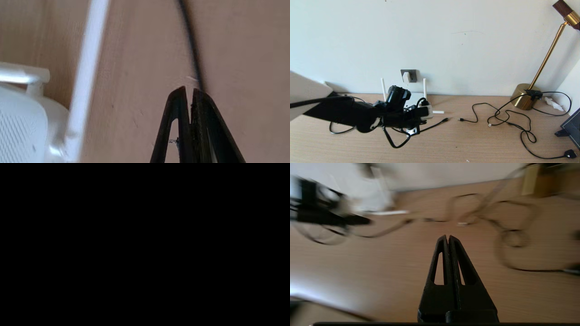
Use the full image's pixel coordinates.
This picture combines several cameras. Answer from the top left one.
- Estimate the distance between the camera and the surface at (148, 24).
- About 218 millimeters
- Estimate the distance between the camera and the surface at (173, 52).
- About 209 millimeters
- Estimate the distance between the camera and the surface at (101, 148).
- About 241 millimeters
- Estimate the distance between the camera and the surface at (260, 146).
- About 181 millimeters
